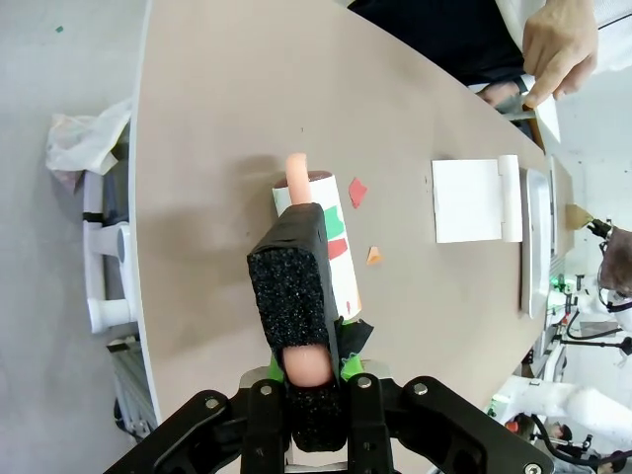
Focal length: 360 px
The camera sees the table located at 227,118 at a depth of 22.2cm.
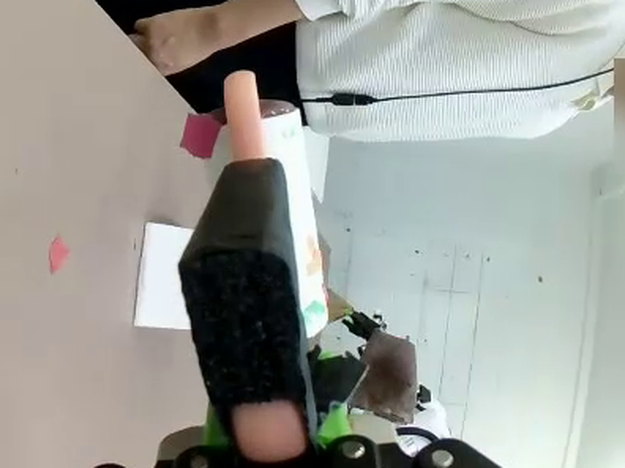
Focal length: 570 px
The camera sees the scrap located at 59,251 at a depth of 38.6cm.
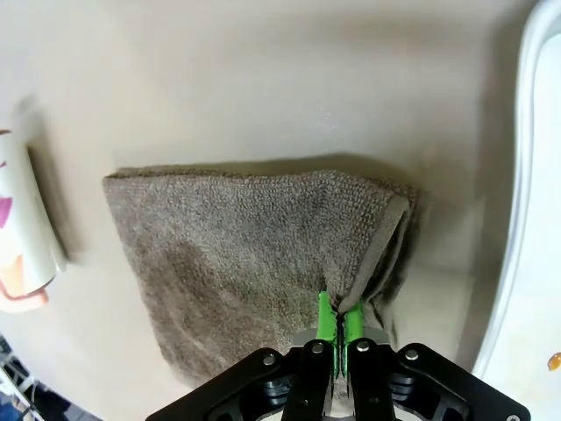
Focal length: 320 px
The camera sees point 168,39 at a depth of 12.4cm.
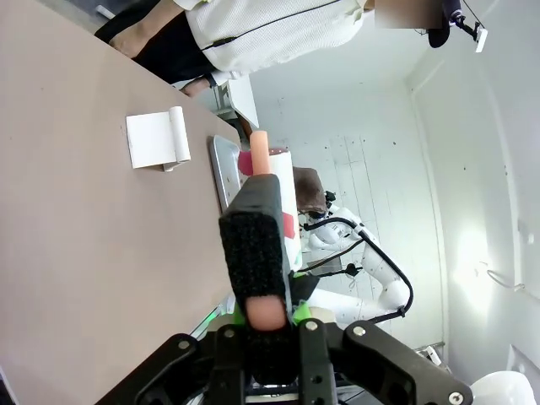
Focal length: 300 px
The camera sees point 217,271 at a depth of 82.8cm.
